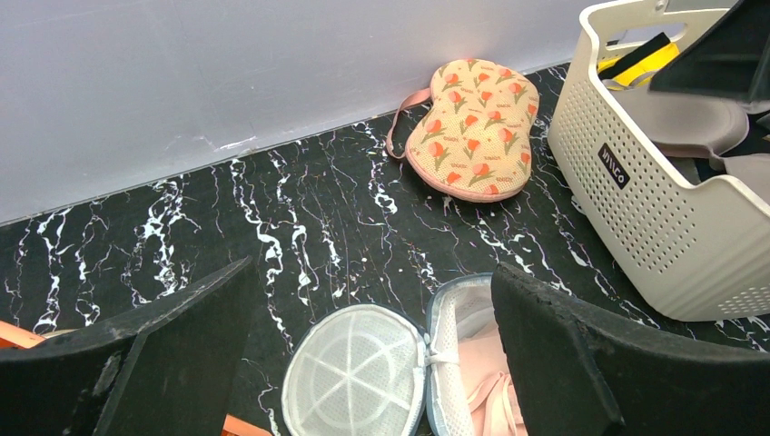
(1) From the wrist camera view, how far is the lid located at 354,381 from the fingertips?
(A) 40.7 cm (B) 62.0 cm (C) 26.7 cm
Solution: (C) 26.7 cm
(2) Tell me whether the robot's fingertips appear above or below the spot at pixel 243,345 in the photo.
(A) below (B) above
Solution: (B) above
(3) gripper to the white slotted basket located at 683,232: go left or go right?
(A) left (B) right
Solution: (B) right
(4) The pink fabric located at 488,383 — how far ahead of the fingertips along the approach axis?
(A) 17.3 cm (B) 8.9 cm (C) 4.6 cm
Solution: (C) 4.6 cm
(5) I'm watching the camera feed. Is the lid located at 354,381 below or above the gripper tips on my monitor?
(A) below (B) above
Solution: (A) below
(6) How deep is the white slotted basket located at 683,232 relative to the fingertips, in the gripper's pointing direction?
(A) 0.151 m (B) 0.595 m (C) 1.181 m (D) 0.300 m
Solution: (A) 0.151 m
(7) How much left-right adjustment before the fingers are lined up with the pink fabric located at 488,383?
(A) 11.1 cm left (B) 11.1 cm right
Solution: (B) 11.1 cm right
